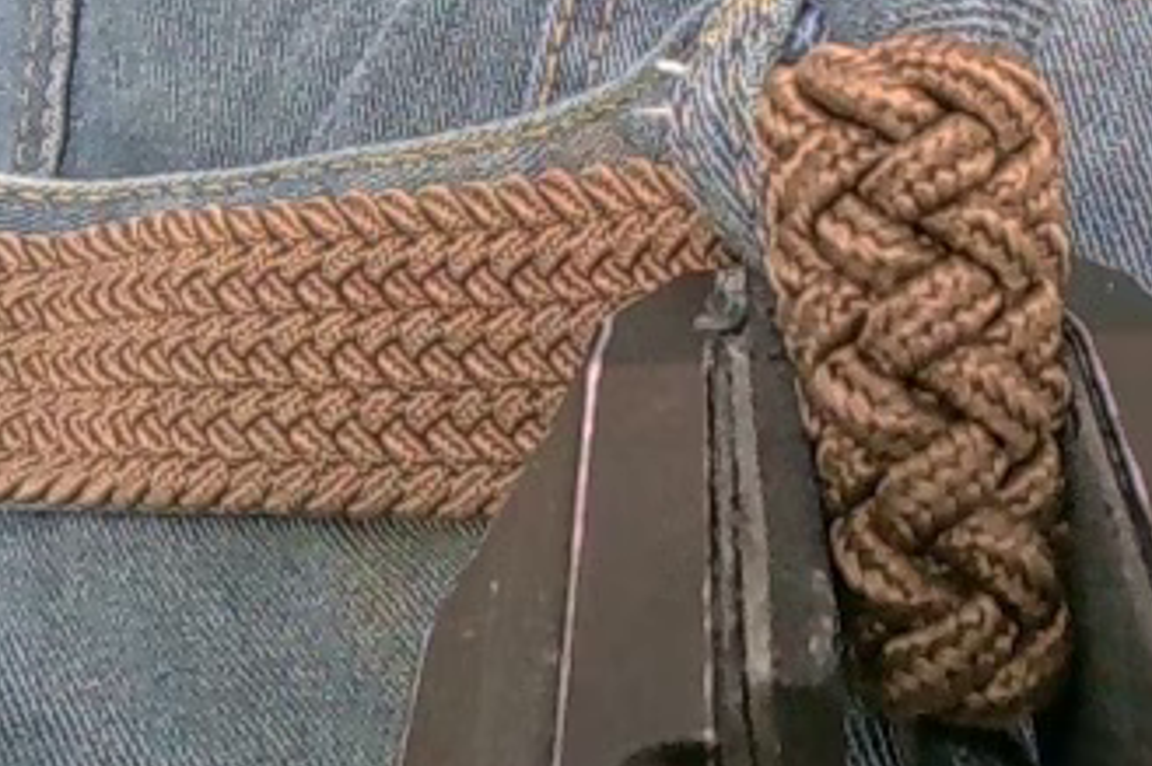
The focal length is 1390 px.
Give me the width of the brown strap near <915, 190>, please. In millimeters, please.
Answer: 14
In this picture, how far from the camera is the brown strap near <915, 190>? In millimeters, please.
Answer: 73
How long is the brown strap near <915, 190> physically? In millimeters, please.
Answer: 36
